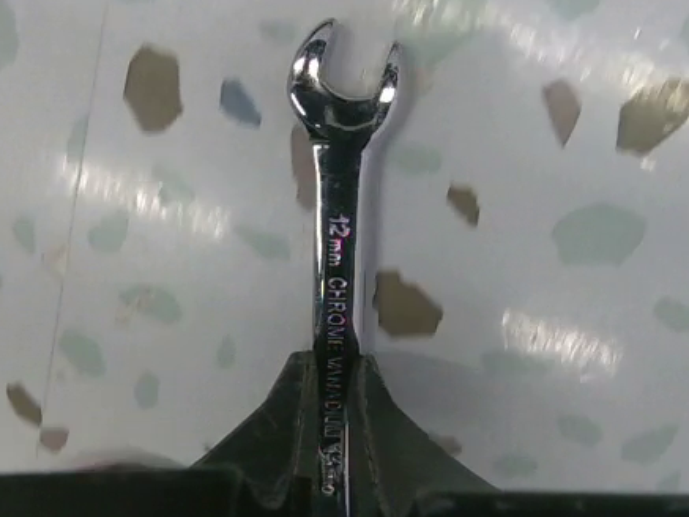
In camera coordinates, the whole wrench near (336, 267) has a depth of 14 cm.
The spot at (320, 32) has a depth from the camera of 13 cm.
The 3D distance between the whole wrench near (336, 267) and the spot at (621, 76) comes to 7 cm.
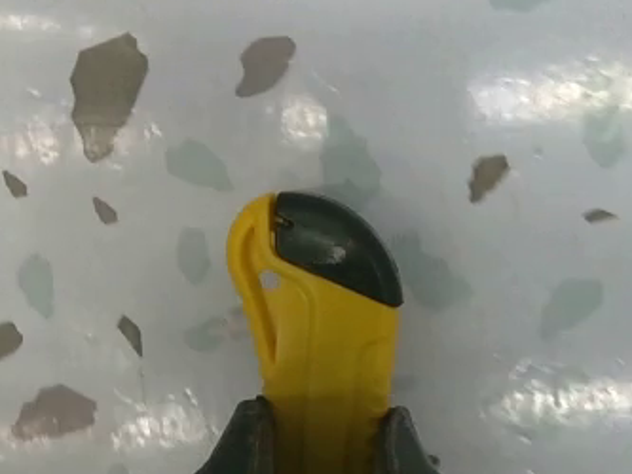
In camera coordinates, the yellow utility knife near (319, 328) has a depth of 13 cm.
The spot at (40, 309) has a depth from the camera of 16 cm.
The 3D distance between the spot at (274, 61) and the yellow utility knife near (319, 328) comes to 5 cm.
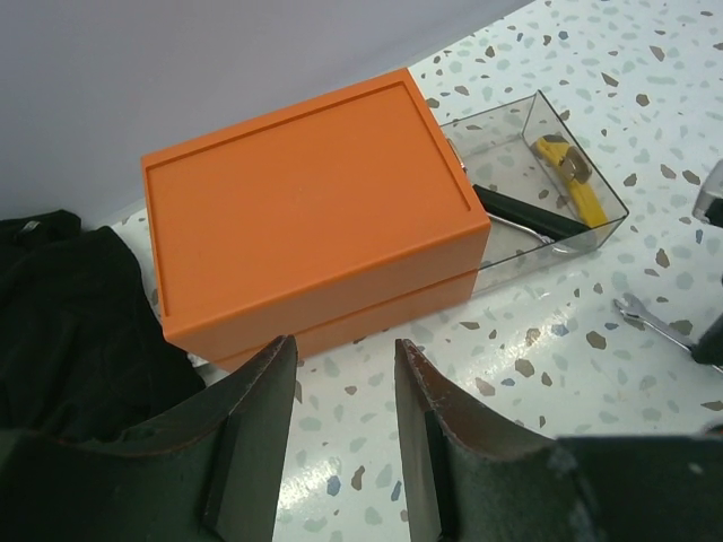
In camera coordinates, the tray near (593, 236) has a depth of 39 cm.
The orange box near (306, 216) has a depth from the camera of 31 cm.
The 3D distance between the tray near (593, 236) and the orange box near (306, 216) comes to 26 cm.
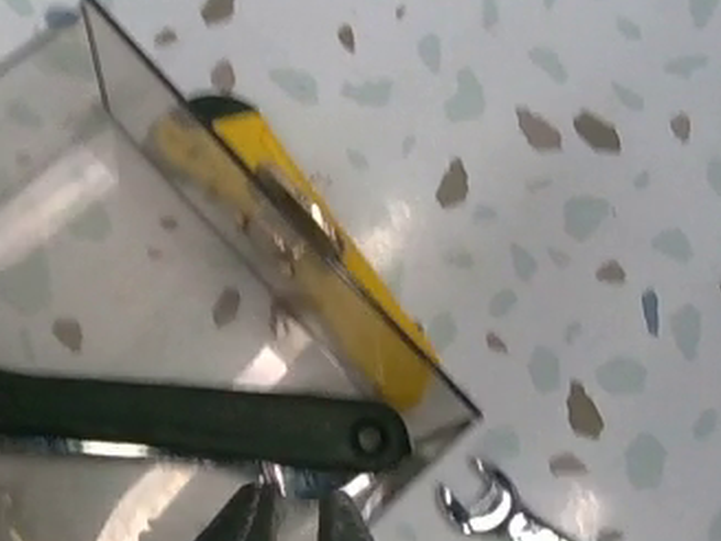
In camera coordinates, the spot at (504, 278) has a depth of 31 cm.
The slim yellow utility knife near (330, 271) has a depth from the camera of 25 cm.
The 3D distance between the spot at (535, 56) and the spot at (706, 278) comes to 10 cm.
